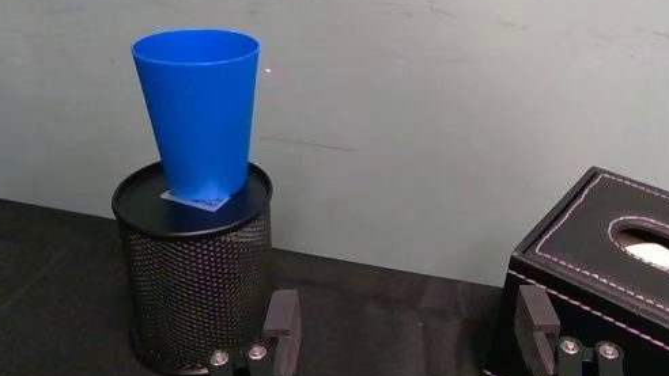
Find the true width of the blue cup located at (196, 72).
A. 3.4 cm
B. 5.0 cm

B. 5.0 cm

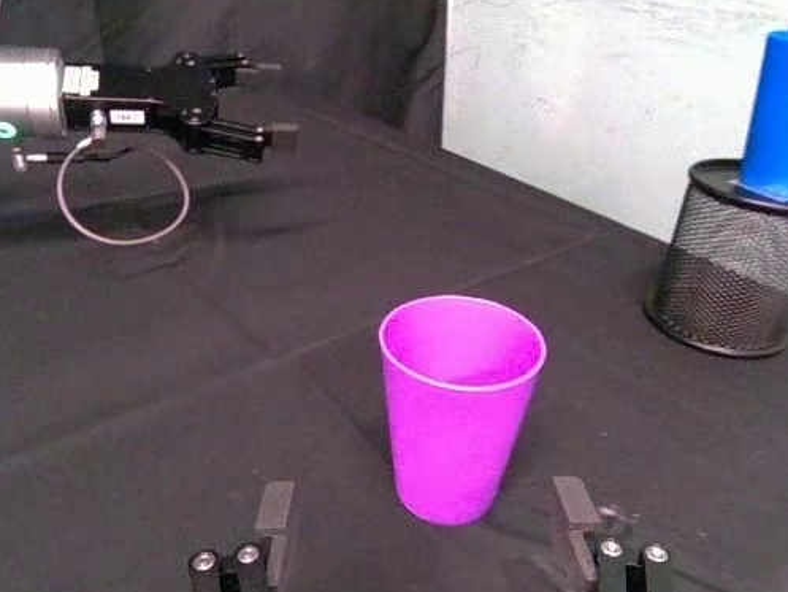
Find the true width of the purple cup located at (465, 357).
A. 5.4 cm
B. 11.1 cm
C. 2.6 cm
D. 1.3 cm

A. 5.4 cm

